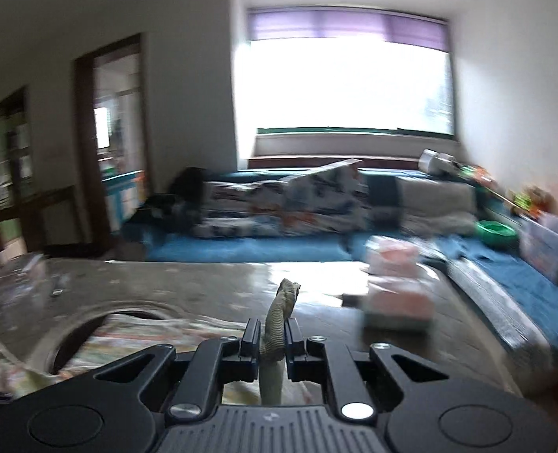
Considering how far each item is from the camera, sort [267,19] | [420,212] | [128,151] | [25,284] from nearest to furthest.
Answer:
[25,284], [420,212], [267,19], [128,151]

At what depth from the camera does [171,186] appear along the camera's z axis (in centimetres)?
200.6

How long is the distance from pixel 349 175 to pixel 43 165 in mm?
3002

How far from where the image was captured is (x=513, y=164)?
162.3 centimetres

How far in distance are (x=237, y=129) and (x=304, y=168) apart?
1.964ft

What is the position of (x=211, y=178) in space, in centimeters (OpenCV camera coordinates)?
(-50.9, -37.1, 216.5)

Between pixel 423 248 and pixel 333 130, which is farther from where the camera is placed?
pixel 333 130

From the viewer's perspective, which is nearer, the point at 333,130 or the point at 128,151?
the point at 333,130

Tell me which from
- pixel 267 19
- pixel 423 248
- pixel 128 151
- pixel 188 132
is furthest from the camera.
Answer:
pixel 128 151

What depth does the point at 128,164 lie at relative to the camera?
3990 millimetres

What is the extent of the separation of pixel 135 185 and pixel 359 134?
283.0 centimetres

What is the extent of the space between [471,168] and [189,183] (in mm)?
2240

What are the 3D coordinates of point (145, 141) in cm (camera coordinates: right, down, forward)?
(-109.9, -72.9, 219.5)

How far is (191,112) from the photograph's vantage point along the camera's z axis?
2098 mm

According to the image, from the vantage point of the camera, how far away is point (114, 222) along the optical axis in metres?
2.94

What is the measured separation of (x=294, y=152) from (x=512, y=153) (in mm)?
1906

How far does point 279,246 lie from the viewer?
166.4cm

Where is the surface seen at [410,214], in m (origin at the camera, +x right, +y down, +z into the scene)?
(0.905, -0.095, 1.878)

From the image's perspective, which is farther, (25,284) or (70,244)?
(70,244)

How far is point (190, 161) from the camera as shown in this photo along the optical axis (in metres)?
2.21

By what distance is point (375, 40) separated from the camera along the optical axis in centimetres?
237.5

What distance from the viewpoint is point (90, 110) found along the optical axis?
2.27m

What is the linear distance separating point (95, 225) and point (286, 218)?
1.94 meters
